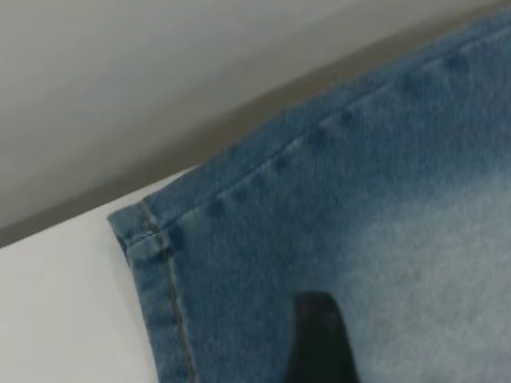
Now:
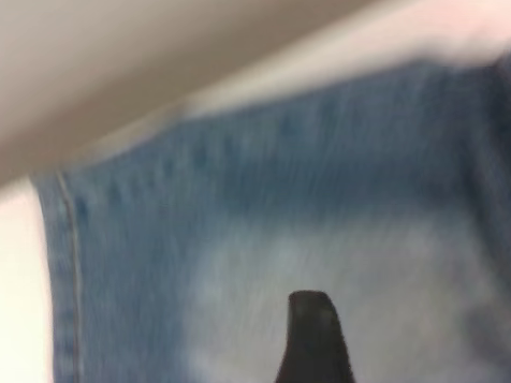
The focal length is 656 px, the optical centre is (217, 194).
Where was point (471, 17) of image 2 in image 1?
out of view
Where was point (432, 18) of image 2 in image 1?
out of view
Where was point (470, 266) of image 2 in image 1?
out of view
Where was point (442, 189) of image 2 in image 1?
out of view
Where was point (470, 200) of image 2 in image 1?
out of view
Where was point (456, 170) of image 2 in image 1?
out of view
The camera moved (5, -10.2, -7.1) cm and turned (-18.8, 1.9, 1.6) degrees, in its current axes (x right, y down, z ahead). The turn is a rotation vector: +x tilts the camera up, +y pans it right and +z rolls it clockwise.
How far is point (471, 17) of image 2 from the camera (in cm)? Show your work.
Match in image 1: out of view, so can't triangulate
Estimated depth: about 35.6 cm
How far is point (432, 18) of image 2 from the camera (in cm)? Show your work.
Match in image 1: out of view, so can't triangulate
Estimated depth: about 35.9 cm
